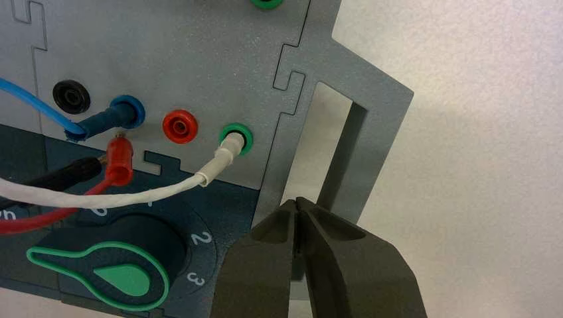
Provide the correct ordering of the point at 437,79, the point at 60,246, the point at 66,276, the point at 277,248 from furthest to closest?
the point at 437,79 → the point at 66,276 → the point at 60,246 → the point at 277,248

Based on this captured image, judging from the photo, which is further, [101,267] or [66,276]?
[66,276]

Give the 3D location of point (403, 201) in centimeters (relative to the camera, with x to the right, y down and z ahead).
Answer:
(9.8, 3.5, 22.3)

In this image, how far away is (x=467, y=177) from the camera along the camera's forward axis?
0.693 ft

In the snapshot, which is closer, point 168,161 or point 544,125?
point 168,161

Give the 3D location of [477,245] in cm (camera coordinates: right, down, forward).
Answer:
(16.5, 7.4, 23.4)

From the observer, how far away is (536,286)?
0.245m

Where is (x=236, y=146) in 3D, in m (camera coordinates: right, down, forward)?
(-0.016, -0.004, 0.105)

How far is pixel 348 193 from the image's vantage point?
0.125 m

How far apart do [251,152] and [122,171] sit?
0.050 meters

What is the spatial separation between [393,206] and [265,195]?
14.0 centimetres

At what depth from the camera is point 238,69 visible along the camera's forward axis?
0.106m

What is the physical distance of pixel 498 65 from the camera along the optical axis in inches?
7.06

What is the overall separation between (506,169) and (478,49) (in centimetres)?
9.3

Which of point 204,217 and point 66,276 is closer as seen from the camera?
point 204,217

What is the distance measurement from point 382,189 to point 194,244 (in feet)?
0.484

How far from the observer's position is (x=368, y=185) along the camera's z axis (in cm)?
12.2

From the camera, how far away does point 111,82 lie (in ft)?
0.367

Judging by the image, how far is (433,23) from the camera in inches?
6.79

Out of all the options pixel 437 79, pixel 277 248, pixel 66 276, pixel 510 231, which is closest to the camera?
pixel 277 248

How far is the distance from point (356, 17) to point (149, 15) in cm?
12.6

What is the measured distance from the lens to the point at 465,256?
23.9cm

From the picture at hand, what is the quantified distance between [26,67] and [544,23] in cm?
27.0
